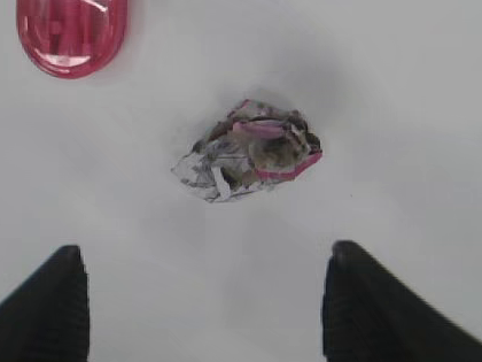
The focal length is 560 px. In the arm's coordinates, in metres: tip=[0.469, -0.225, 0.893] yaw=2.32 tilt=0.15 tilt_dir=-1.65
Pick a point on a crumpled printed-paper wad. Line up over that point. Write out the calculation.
Crumpled printed-paper wad: at (248, 149)
Where the gripper would land: (222, 136)
Gap right in the picture ≈ 0.010 m
Gap up in the picture ≈ -0.002 m
Picture right, in the arm's axes = (cos(yaw), sin(yaw)) = (cos(2.32), sin(2.32)) = (-0.681, 0.732)
Picture up, in the arm's axes = (-sin(yaw), cos(yaw)) = (-0.732, -0.681)
Move = gap right * picture right + gap up * picture up = 0.010 * (-0.681, 0.732) + (-0.002) * (-0.732, -0.681) = (-0.005, 0.009) m
Target = tip + move = (0.469, -0.225) + (-0.005, 0.009) = (0.464, -0.216) m
Length of the move = sqrt((-0.005)^2 + 0.009^2) = 0.010 m
Lined up before the move (within 0.02 m)? 0.010 < 0.02, so yes
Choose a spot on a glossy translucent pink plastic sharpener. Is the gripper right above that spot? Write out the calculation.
Glossy translucent pink plastic sharpener: at (70, 16)
Where the gripper would land: (222, 136)
Gap right in the picture ≈ -0.054 m
Gap up in the picture ≈ 0.042 m
Picture right, in the arm's axes = (cos(yaw), sin(yaw)) = (cos(2.32), sin(2.32)) = (-0.681, 0.732)
Picture up, in the arm's axes = (-sin(yaw), cos(yaw)) = (-0.732, -0.681)
Move = gap right * picture right + gap up * picture up = -0.054 * (-0.681, 0.732) + 0.042 * (-0.732, -0.681) = (0.006, -0.068) m
Target = tip + move = (0.469, -0.225) + (0.006, -0.068) = (0.475, -0.293) m
Length of the move = sqrt(0.006^2 + (-0.068)^2) = 0.068 m
Lined up (within 0.02 m)? 0.068 >= 0.02, so no
